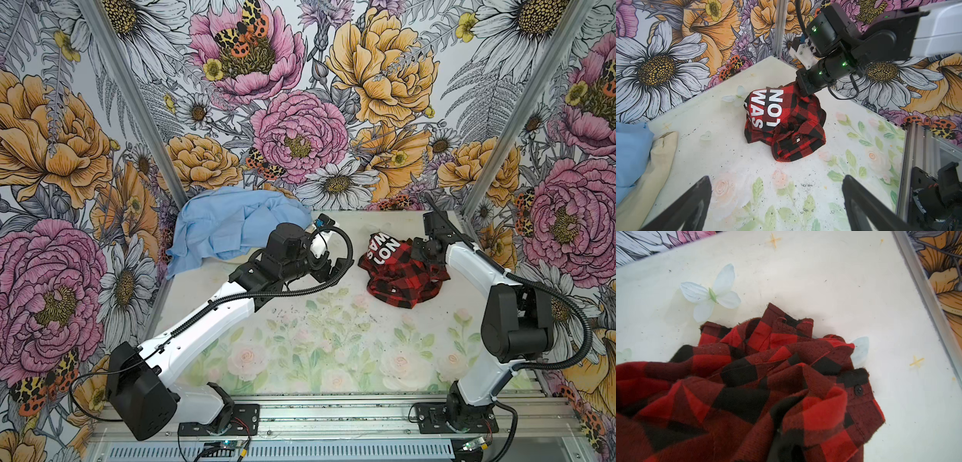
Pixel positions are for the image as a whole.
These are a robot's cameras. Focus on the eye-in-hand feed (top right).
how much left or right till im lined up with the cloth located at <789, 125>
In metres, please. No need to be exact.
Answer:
Right: 0.04 m.
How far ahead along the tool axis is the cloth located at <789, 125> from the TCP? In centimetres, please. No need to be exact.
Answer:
26 cm.
